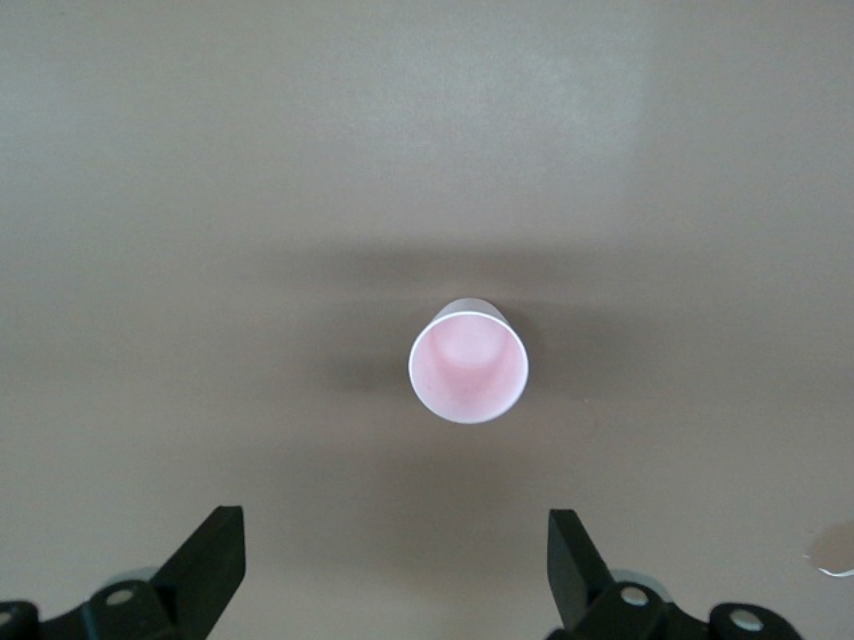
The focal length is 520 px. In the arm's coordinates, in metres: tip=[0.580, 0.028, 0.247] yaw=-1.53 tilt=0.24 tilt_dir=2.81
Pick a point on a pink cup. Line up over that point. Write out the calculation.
Pink cup: pixel (467, 356)
Going straight down, the gripper lands at: (445, 306)
Error right in the image: about 0.017 m
Error up in the image: about -0.040 m
Image right, in the arm's axes = (cos(yaw), sin(yaw)) = (cos(-1.53), sin(-1.53)) = (0.041, -0.999)
Image up, in the arm's axes = (-sin(yaw), cos(yaw)) = (0.999, 0.041)
Move = error right * image right + error up * image up = 0.017 * (0.041, -0.999) + (-0.040) * (0.999, 0.041) = (-0.039, -0.019) m
Goal = tip + move = (0.580, 0.028) + (-0.039, -0.019) = (0.541, 0.009) m
Length of the move = sqrt((-0.039)^2 + (-0.019)^2) = 0.043 m
Lined up before moving (within 0.02 m)? 0.043 >= 0.02, so no
